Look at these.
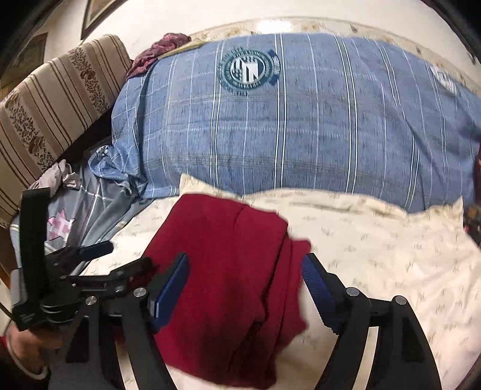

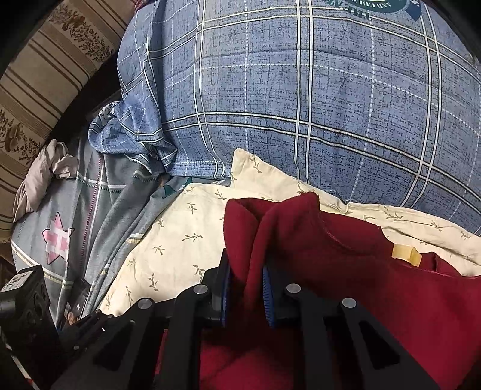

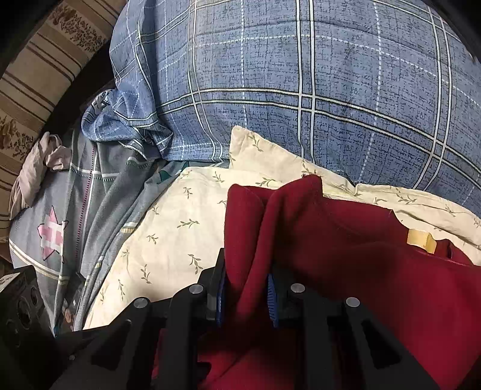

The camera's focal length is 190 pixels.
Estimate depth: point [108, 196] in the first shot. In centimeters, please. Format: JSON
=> {"answer_cm": 44.3}
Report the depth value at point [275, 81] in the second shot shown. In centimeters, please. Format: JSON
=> {"answer_cm": 18.7}
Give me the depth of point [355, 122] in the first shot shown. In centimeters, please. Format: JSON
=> {"answer_cm": 32.0}
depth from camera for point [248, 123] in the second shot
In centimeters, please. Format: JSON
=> {"answer_cm": 23.5}
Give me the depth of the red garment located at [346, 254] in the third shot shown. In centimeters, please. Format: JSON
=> {"answer_cm": 12.0}
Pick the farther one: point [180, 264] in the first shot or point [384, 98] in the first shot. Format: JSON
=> {"answer": "point [384, 98] in the first shot"}
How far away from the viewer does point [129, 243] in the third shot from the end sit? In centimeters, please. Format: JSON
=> {"answer_cm": 31.7}
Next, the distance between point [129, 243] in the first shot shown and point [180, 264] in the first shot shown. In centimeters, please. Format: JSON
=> {"answer_cm": 29.6}
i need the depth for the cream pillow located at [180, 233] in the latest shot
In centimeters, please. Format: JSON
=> {"answer_cm": 21.0}
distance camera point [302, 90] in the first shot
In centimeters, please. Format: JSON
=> {"answer_cm": 34.3}
